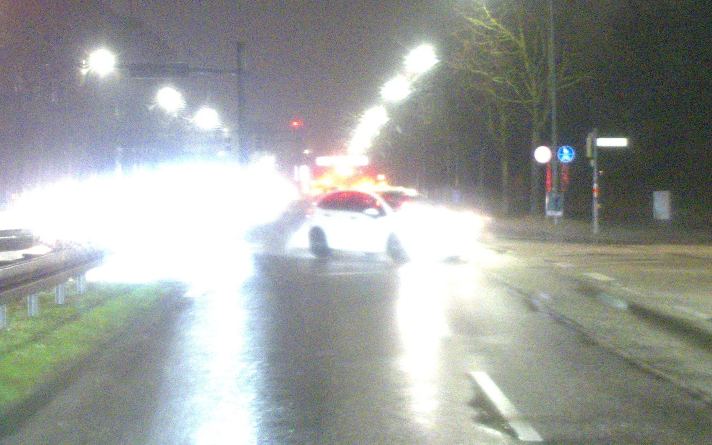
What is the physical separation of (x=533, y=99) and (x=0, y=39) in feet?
76.0

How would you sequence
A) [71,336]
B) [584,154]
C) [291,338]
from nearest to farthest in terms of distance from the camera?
1. [71,336]
2. [291,338]
3. [584,154]

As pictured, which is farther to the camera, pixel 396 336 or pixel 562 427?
pixel 396 336

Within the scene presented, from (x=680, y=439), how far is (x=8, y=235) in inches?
488

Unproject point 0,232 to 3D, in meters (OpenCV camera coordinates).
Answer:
(-4.85, 0.13, 18.69)

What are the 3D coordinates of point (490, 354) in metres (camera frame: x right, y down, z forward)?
(1.28, 1.25, 13.13)

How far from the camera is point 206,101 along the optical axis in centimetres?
4198

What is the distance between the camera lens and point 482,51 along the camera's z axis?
56662mm

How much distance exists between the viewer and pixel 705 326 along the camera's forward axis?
15729 mm

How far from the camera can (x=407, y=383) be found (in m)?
11.1

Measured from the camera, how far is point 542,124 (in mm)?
52867

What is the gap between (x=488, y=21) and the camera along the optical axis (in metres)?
57.6

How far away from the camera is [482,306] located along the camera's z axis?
17922 millimetres

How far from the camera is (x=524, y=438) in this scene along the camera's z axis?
28.4 ft

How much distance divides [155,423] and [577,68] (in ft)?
162

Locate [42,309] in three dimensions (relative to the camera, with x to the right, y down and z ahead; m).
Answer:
(-3.07, 0.85, 13.44)

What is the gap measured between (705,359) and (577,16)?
157ft

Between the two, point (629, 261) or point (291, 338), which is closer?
point (291, 338)

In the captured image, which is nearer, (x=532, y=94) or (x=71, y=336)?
(x=71, y=336)

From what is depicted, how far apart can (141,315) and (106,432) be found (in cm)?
598

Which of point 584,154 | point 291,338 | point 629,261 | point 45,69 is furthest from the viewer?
point 584,154

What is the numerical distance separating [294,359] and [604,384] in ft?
10.0

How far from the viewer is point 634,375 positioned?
11.5 m
